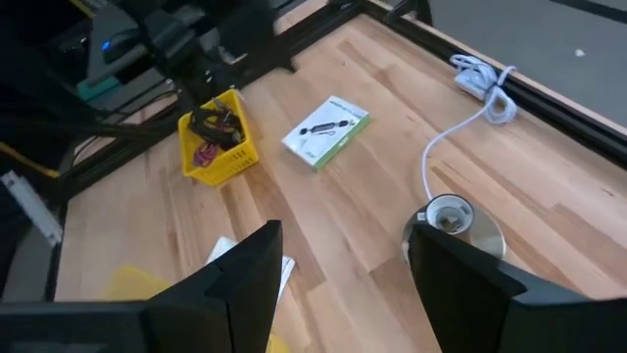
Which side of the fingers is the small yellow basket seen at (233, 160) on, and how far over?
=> Left: 14.5cm
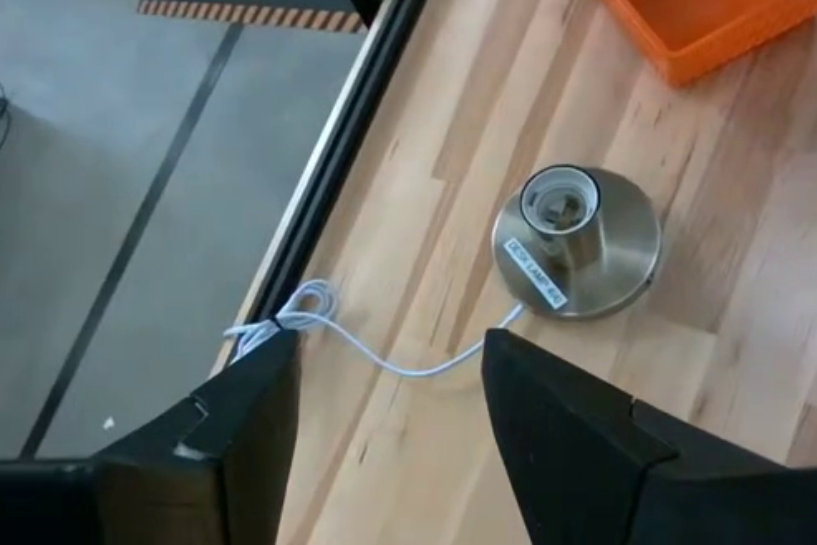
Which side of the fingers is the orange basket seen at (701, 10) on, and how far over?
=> Right: 21.8cm
